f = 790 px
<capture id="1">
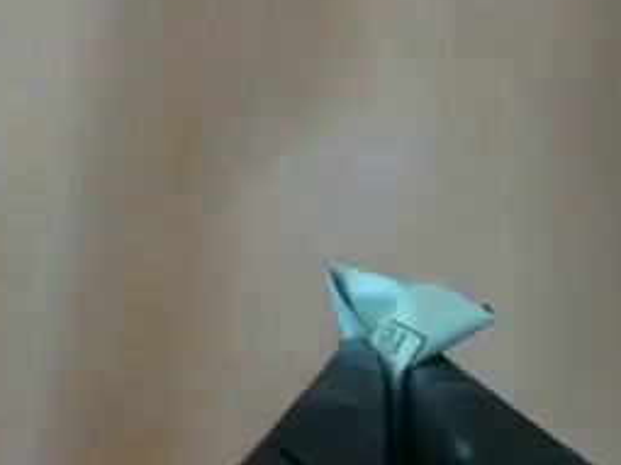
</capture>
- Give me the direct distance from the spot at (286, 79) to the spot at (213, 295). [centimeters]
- 5.2 cm
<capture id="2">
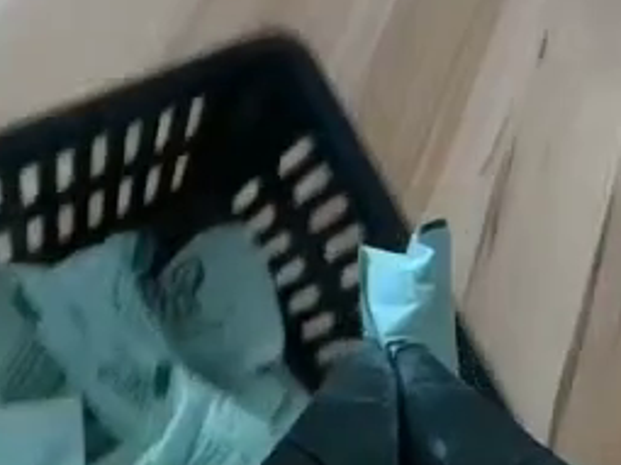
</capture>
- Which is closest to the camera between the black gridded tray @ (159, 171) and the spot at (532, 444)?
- the spot at (532, 444)
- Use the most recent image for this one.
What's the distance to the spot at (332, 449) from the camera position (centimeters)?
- 7.4 cm
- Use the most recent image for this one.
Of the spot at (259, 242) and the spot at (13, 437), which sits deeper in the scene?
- the spot at (259, 242)
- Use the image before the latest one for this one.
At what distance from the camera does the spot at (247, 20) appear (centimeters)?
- 18.3 cm
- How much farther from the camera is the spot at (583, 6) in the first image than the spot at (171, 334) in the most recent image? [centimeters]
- 3.3 cm
